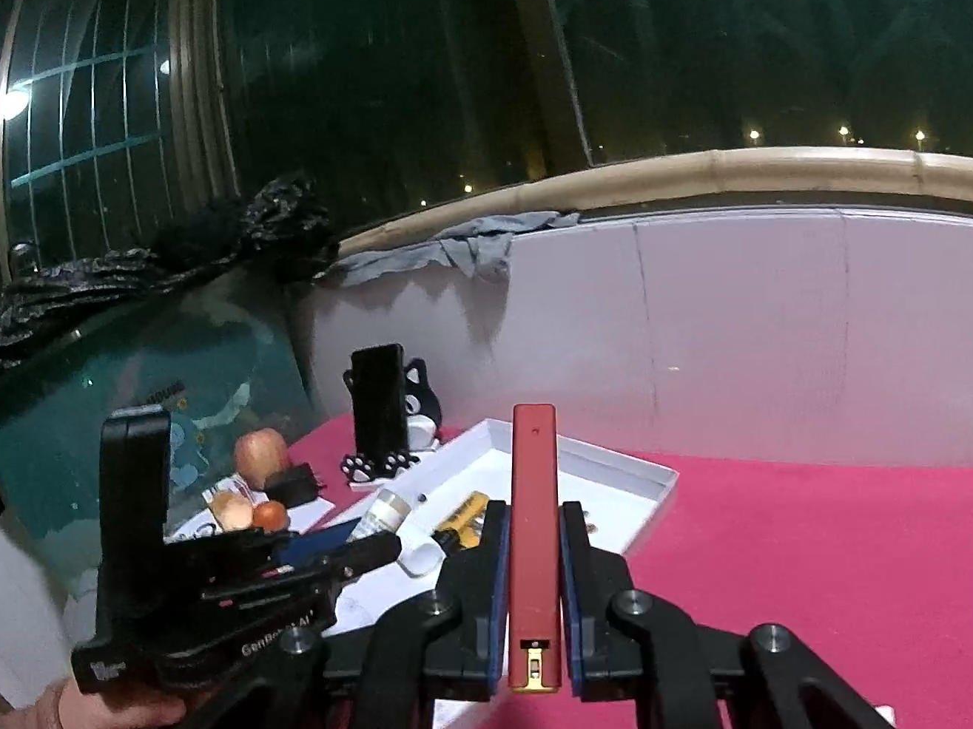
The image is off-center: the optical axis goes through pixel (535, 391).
Locate the red bar in 3D relative to the camera. Output x, y, z in mm, where the axes are x right, y down, z forward.

1, 52, 90

